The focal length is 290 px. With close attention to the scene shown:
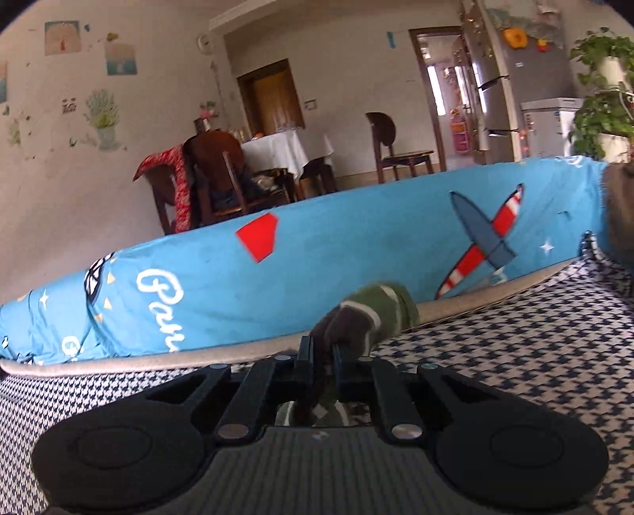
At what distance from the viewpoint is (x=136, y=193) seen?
1637 millimetres

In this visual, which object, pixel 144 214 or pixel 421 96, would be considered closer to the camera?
pixel 144 214

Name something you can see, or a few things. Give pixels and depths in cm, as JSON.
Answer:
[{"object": "blue printed bolster", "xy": [317, 254], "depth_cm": 37.9}]

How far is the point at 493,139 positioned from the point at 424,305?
86.01 inches

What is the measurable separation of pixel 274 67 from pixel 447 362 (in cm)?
429.3

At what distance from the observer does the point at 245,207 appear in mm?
1433

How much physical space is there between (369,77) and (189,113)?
2.357 m

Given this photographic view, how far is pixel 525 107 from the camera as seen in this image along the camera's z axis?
4.014ft

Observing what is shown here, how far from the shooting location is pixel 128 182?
1.571 metres

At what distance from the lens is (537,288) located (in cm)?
33.8

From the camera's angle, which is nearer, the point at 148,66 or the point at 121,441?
the point at 121,441

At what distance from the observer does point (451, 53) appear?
10.364 ft

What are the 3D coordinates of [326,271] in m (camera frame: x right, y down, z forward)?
(0.009, -0.005, 0.382)

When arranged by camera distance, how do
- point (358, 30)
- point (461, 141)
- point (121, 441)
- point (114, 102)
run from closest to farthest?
point (121, 441) < point (114, 102) < point (358, 30) < point (461, 141)

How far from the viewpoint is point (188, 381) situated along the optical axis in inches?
3.09

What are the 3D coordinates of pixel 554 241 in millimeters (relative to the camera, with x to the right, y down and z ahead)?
(362, -52, 348)

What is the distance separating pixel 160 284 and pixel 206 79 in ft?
9.462

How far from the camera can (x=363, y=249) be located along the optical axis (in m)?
0.374
